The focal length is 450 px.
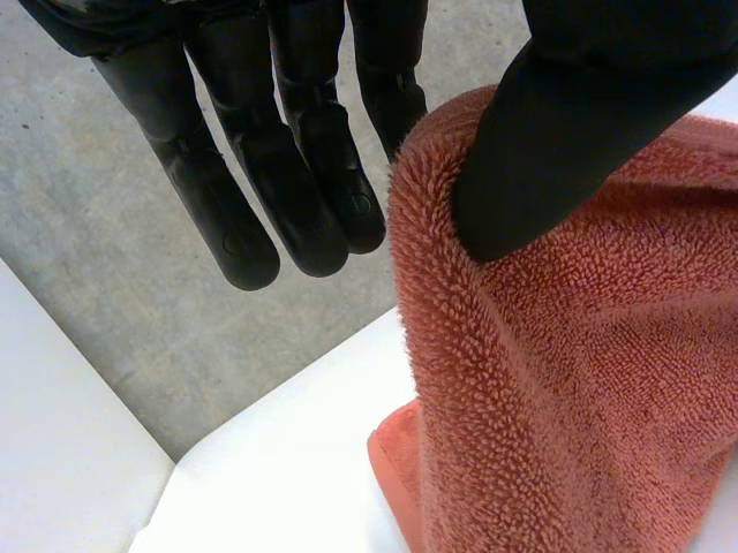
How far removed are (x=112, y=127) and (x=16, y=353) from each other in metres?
0.299

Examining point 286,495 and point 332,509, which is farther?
point 286,495

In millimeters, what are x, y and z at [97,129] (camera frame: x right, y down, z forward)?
(-353, -196, 581)

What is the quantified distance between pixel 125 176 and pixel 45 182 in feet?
0.319

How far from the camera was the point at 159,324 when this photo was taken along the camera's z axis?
627mm

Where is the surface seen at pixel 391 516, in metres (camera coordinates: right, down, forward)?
(0.013, 0.147, 0.279)

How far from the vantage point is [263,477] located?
1.408ft

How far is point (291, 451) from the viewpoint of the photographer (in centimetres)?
44.4

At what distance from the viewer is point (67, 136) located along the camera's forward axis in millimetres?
576

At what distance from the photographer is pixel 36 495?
41.2cm

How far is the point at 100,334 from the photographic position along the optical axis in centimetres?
61.5

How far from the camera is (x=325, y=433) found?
433mm

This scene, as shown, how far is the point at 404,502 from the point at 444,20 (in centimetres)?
62.9

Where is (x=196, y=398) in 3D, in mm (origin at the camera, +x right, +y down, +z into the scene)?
(-250, 170, 649)

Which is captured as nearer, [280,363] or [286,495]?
[286,495]

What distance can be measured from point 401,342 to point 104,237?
419 mm

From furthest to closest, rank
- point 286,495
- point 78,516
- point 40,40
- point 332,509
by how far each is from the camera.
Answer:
1. point 40,40
2. point 78,516
3. point 286,495
4. point 332,509

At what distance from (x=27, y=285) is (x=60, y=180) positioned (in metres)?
0.146

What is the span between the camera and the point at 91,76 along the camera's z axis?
1.881ft

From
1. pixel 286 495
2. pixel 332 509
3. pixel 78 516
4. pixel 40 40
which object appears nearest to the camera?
pixel 332 509

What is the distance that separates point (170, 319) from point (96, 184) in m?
0.202

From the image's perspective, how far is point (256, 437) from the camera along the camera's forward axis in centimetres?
53.3
